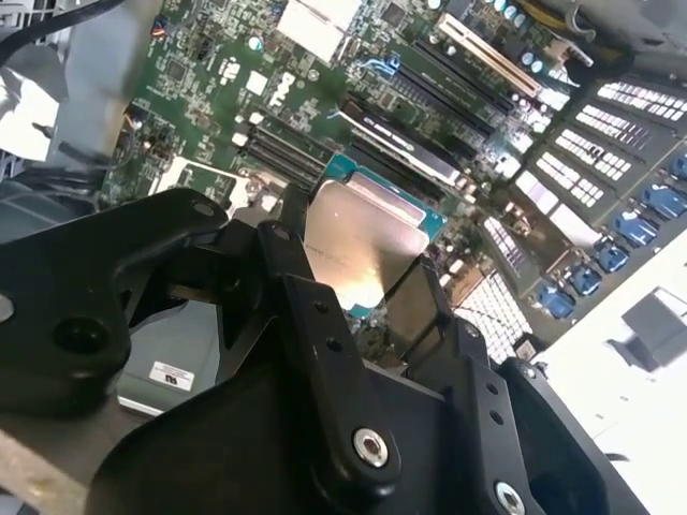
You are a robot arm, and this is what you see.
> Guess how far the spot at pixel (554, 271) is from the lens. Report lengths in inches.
That's 10.5 in.
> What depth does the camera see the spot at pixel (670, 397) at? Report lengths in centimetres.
Roughly 52.8 cm from the viewpoint.
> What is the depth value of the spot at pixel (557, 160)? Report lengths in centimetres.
Around 31.0 cm.
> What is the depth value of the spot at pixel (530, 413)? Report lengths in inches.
It's roughly 4.0 in from the lens.
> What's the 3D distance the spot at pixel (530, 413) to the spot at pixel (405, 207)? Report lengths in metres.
The distance is about 0.069 m.
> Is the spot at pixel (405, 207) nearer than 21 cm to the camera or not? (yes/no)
yes
